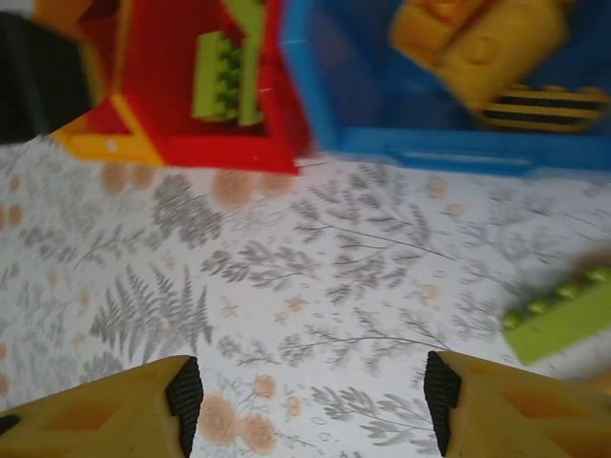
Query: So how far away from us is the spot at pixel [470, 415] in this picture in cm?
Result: ~7.1 cm.
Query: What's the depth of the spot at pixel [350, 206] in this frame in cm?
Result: ~26.4 cm.
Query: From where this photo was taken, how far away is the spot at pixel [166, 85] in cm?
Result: ~27.0 cm.
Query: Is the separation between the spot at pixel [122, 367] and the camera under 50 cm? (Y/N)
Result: Y.
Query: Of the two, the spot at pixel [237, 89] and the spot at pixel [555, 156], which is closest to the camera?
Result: The spot at pixel [555, 156].
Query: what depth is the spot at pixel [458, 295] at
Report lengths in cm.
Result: ~23.2 cm.
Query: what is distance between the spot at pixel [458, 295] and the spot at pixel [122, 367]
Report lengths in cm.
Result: ~31.2 cm.
